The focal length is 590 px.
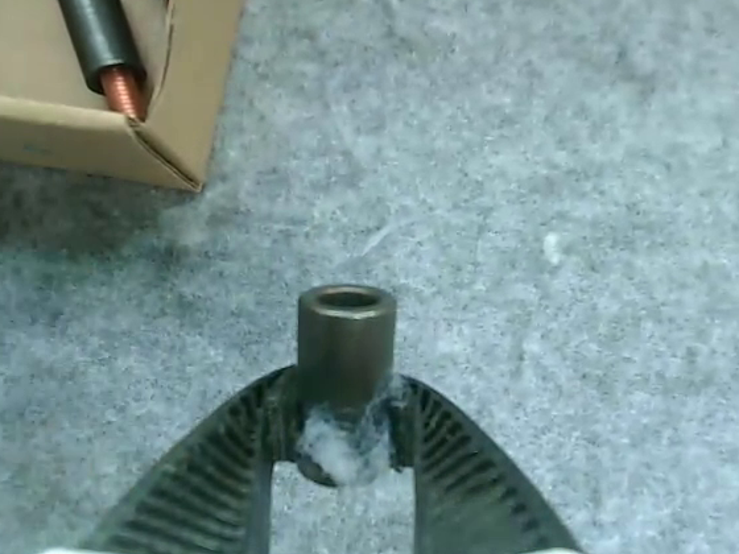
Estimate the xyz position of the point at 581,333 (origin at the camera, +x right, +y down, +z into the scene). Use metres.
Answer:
(0.064, 0.017, 0.180)

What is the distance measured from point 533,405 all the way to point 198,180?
12.2cm

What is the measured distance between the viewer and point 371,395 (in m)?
0.111

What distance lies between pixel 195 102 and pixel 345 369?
0.098 m

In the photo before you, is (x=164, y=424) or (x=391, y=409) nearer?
(x=391, y=409)

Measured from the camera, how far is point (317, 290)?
0.369 feet

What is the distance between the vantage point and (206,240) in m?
0.187

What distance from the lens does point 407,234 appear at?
0.185 meters

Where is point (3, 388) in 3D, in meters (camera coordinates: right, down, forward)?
(-0.111, 0.034, 0.183)

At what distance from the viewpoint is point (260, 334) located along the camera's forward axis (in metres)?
0.182

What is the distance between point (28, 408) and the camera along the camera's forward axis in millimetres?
182

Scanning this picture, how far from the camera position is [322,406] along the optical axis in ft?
0.362

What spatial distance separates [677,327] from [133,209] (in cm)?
17.1

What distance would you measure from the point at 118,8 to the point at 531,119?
132mm

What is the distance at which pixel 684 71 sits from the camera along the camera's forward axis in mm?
188

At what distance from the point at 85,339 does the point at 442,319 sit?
11.0 cm

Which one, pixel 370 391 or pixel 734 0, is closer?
pixel 370 391

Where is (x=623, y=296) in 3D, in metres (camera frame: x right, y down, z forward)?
(0.077, 0.006, 0.181)

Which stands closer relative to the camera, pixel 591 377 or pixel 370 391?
pixel 370 391

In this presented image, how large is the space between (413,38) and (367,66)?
1.8 centimetres

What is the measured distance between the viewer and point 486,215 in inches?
7.28
